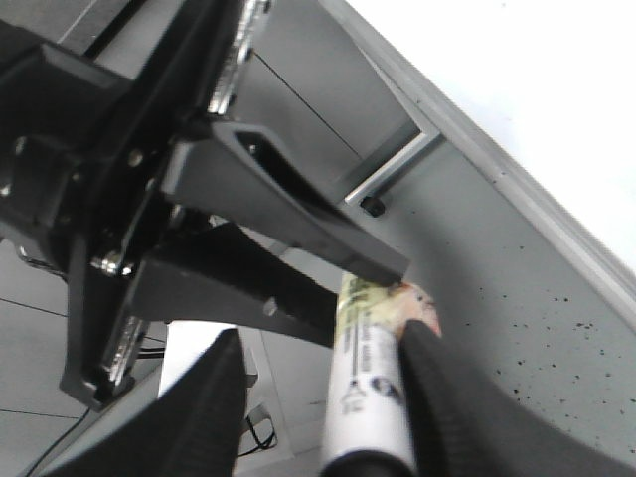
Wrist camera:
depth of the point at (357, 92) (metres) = 1.175
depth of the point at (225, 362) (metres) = 0.097
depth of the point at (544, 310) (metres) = 1.037
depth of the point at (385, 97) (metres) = 1.213
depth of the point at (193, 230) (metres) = 0.162
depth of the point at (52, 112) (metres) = 0.142
